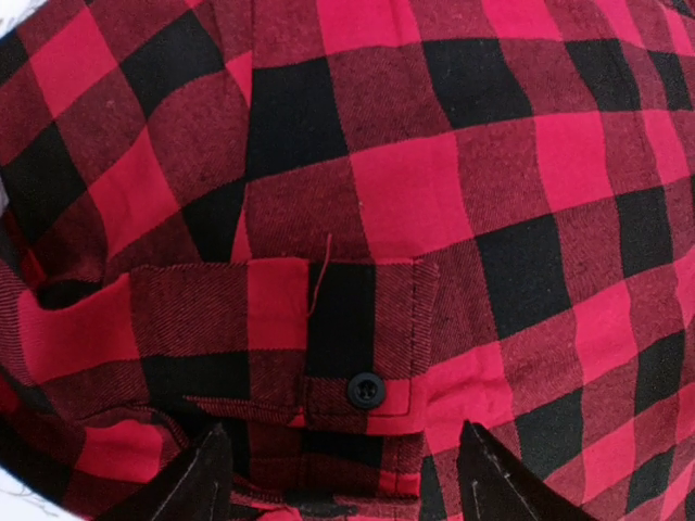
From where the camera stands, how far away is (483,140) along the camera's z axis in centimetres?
12.8

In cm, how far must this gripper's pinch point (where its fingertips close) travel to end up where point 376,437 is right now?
2.7

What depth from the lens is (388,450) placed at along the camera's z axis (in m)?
0.12

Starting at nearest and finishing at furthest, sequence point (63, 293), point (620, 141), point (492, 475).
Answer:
point (492, 475)
point (63, 293)
point (620, 141)

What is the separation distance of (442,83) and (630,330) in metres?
0.14

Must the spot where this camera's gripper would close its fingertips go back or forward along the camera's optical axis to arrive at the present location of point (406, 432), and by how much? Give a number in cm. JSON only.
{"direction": "forward", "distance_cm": 2.2}

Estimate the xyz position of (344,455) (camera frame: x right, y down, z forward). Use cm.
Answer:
(0.0, 7.0, 11.7)

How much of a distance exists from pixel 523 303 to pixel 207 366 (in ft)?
0.39

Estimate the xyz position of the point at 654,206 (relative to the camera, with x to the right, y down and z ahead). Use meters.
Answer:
(0.155, -0.025, 0.139)

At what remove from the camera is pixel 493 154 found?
12.9 cm

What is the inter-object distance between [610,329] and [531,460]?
0.230ft

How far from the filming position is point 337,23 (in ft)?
0.40

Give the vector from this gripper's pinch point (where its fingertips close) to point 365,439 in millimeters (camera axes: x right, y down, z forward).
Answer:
(7, 11, 23)

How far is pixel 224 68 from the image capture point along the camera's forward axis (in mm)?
113

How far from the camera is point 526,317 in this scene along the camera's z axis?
0.433 feet

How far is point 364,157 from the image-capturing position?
12.3 centimetres

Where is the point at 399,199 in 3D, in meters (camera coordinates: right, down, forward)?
(0.019, -0.019, 0.125)

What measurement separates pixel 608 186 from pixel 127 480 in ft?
0.78

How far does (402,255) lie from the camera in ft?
0.41

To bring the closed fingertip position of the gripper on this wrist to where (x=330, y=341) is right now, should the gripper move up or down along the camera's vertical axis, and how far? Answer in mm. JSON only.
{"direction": "up", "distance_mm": 24}

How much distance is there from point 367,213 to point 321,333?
1.68 inches

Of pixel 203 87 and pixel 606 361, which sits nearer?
pixel 203 87

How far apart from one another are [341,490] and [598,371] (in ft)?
0.41

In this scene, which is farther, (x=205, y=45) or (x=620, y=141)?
(x=620, y=141)

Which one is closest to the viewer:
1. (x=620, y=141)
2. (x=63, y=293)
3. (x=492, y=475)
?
(x=492, y=475)

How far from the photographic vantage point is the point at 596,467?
0.14 meters

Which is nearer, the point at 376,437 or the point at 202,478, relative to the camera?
the point at 202,478
